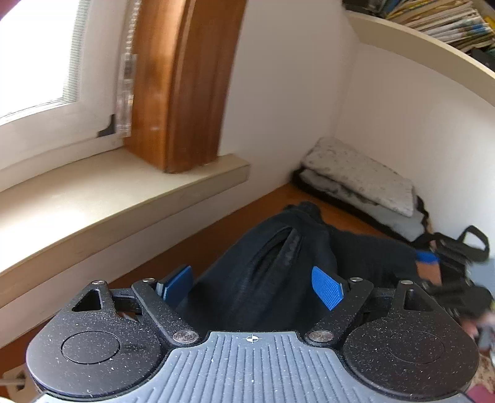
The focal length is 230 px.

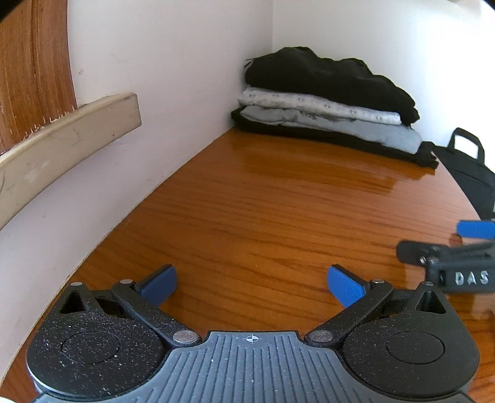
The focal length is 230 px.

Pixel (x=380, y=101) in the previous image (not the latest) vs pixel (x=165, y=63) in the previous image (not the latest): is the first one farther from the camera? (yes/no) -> yes
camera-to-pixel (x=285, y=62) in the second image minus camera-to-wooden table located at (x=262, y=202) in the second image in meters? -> 0.168 m
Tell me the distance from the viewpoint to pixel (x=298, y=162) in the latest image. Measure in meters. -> 0.332 m
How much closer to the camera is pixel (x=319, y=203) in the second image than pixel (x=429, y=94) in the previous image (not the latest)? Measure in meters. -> 0.259 m
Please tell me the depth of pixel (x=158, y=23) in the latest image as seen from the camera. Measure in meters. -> 0.194 m
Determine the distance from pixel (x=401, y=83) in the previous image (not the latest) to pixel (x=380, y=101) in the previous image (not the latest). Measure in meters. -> 0.104 m
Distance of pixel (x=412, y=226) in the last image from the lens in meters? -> 0.212 m
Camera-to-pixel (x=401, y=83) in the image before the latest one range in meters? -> 0.551 m
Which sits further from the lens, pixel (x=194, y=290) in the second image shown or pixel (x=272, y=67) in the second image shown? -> pixel (x=272, y=67) in the second image shown
